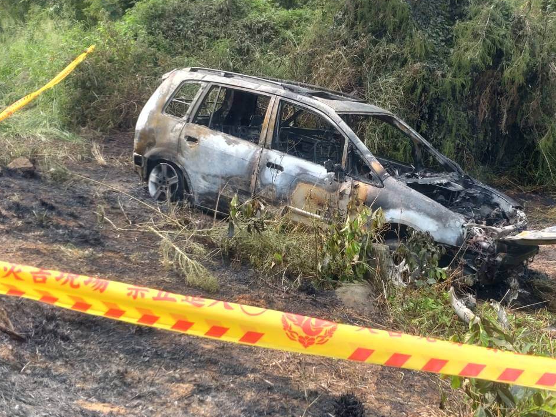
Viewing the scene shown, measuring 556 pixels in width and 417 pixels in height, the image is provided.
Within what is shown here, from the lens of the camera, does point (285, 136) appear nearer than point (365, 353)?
No

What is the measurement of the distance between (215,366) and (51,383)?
90cm

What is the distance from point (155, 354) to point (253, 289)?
134 centimetres

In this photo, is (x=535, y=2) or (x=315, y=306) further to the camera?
(x=535, y=2)

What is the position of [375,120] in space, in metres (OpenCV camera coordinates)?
(1.12, -1.02, 8.11)

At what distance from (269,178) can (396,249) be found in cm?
149

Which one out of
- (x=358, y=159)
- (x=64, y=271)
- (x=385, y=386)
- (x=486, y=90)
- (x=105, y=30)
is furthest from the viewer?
(x=105, y=30)

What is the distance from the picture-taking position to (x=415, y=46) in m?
10.2

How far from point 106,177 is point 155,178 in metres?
1.88

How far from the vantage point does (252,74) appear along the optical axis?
11.5 meters

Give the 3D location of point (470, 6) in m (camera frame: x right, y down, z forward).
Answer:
(2.92, -3.08, 10.62)

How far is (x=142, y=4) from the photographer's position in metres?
13.2

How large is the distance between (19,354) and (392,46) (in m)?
7.73

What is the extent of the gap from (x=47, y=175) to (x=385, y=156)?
395 cm

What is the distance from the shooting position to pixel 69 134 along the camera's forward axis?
10981 millimetres

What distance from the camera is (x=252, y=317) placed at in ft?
10.4

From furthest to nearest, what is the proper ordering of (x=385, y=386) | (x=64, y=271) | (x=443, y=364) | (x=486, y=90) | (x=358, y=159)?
(x=486, y=90), (x=358, y=159), (x=64, y=271), (x=385, y=386), (x=443, y=364)

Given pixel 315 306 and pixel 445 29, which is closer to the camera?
pixel 315 306

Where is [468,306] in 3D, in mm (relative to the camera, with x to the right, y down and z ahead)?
(1457, 754, 5320)

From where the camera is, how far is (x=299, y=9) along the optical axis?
44.2ft

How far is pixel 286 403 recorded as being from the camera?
382 cm

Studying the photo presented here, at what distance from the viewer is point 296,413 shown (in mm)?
3730

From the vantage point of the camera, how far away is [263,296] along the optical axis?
531 centimetres
